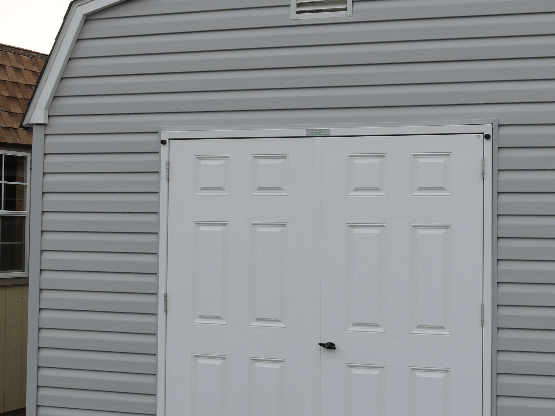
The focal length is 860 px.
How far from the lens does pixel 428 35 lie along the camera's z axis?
492cm

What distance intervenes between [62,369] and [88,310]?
0.44m

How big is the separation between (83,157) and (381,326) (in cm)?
229

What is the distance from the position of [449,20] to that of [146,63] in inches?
79.3

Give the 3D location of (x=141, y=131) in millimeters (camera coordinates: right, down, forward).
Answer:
(-861, -501, 5697)

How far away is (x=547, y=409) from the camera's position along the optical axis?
4614mm

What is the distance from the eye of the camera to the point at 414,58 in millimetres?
4953

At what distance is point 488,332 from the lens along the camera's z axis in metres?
4.75

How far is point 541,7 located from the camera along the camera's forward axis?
4.66 meters

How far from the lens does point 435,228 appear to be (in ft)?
16.0

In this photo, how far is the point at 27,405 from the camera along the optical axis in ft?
19.9

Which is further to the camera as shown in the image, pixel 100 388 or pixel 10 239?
pixel 10 239

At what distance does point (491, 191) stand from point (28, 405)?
11.2 feet

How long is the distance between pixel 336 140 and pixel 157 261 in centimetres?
142

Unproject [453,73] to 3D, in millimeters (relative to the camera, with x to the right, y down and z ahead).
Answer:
(1019, -780, 4863)

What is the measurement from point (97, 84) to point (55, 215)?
915mm

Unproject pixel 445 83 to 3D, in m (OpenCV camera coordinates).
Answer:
(0.97, -0.73, 4.88)

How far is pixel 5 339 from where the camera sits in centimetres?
786

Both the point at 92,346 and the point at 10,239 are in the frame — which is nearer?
the point at 92,346

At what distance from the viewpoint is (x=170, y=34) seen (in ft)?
18.4
